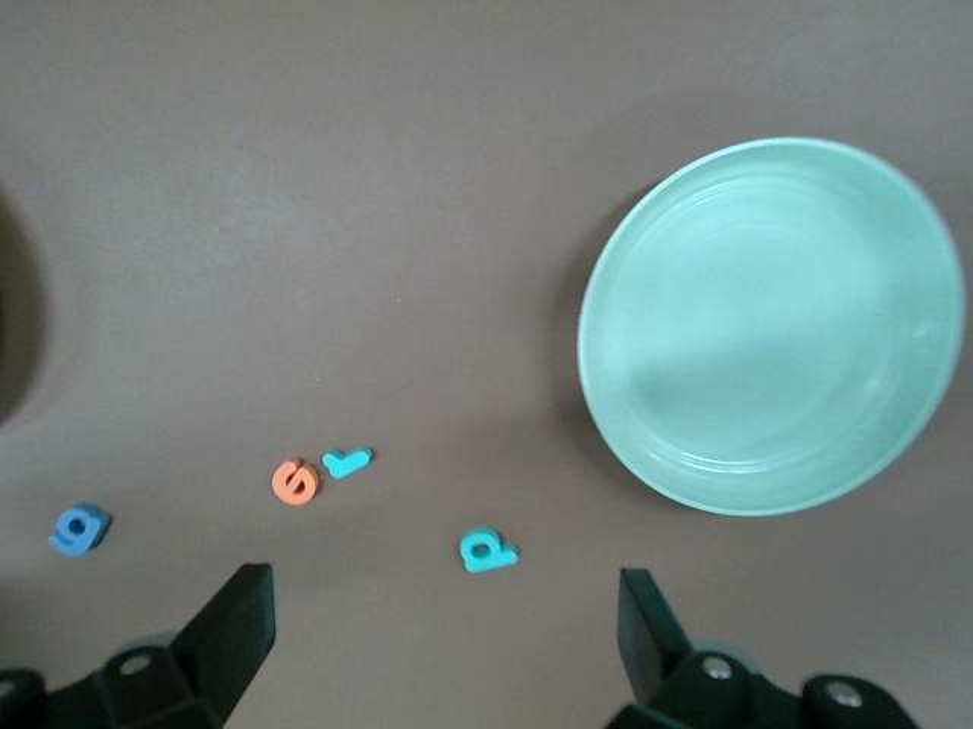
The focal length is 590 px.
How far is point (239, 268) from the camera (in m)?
0.323
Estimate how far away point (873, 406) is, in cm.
32.4
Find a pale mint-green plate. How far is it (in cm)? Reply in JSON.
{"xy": [768, 327], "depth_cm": 32.3}
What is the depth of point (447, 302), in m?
0.326
